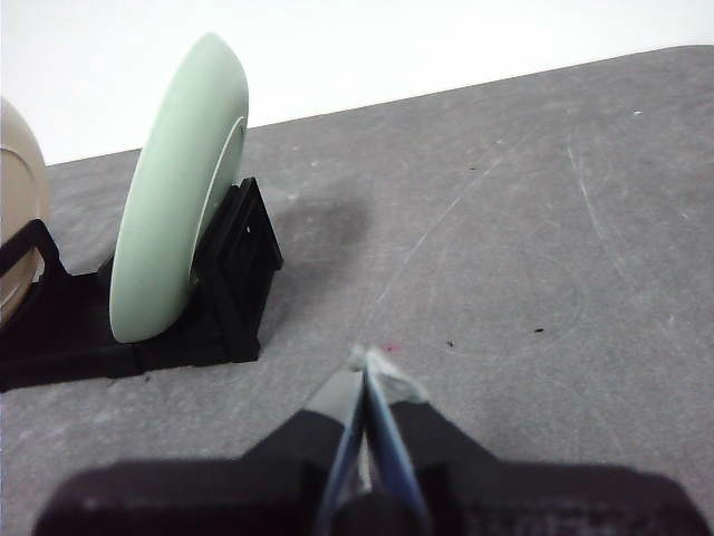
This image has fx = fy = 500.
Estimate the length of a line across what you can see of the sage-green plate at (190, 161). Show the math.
Actual span ≈ 17.7 cm
Opposite edges: (120, 340), (231, 52)
Span in the image = √((231 - 120)² + (340 - 52)²) = 309 px
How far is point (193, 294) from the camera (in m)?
0.311
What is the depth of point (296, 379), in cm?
30.5
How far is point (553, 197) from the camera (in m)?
0.423
